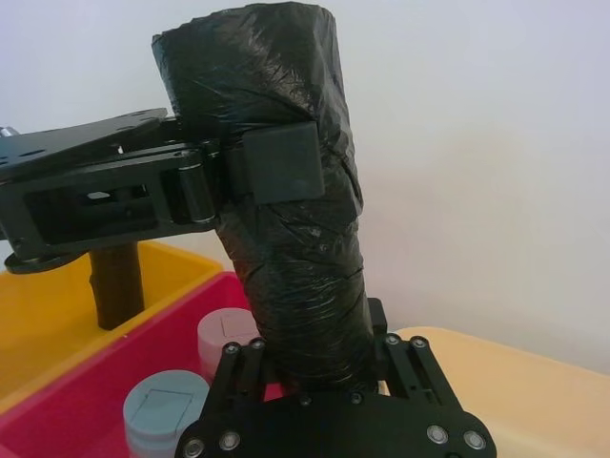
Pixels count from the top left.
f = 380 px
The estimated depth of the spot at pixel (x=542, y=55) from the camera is 32 centimeters.
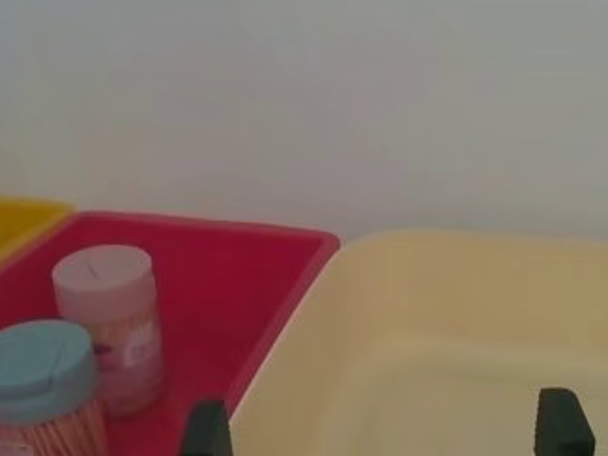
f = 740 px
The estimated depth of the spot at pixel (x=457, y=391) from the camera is 41 centimeters.
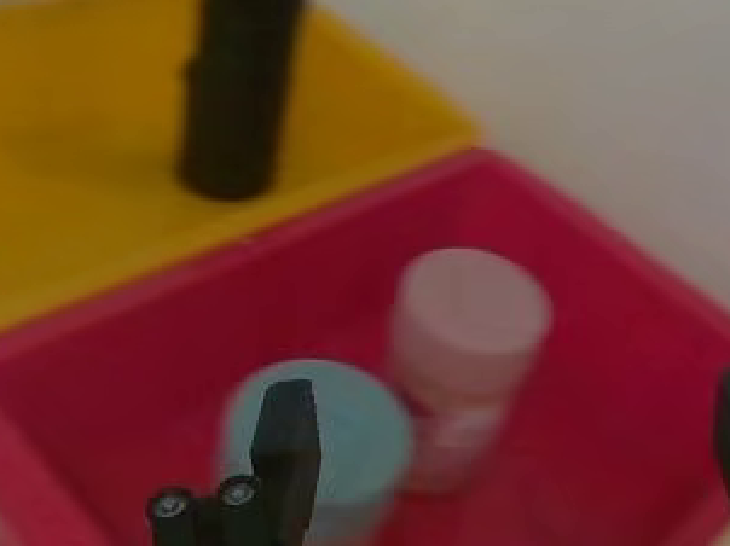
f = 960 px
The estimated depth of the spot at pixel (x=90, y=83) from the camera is 47 centimeters.
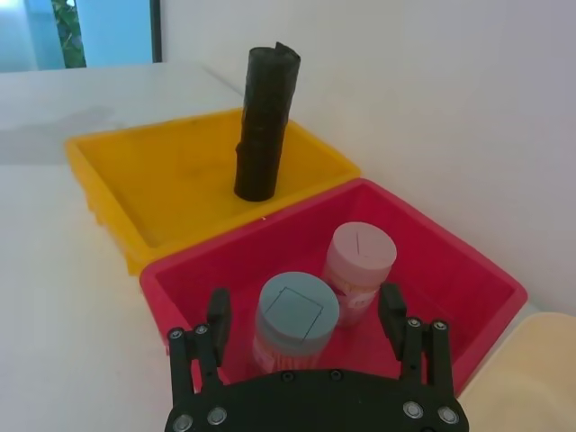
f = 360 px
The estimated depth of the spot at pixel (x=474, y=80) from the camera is 35 centimeters.
